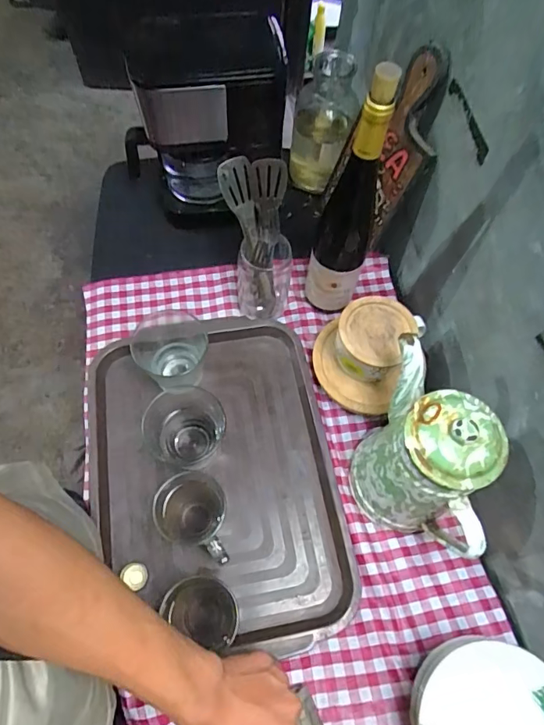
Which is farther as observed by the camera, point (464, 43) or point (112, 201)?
point (112, 201)

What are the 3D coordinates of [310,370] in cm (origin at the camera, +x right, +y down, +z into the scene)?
(5.5, 1.2, 65.7)

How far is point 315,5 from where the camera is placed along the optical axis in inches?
82.79

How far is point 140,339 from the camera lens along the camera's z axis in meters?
0.654

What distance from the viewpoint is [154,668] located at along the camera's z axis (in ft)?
1.012

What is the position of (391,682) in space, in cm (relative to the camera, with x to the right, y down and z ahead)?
(12.6, 33.9, 47.8)

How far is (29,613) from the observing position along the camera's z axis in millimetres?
252

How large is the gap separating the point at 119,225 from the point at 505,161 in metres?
0.646

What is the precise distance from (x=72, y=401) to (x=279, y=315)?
35.15 inches

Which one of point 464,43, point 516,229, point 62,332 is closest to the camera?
point 516,229

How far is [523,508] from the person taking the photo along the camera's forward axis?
0.513 metres

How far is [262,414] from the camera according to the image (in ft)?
2.072

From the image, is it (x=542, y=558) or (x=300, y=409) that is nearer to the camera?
(x=542, y=558)

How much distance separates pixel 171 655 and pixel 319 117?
766 mm

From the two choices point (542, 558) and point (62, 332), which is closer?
point (542, 558)

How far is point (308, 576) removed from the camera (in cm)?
54.4

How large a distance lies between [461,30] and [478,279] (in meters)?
0.290

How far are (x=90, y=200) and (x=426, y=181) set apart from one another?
1296mm

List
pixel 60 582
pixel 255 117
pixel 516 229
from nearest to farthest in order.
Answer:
1. pixel 60 582
2. pixel 516 229
3. pixel 255 117

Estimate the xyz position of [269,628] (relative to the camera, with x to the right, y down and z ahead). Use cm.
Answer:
(-0.3, 30.5, 51.6)

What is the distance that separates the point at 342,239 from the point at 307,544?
39.5 centimetres

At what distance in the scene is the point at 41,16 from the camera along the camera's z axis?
1.721 m

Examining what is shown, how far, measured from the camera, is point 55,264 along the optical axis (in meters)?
1.521
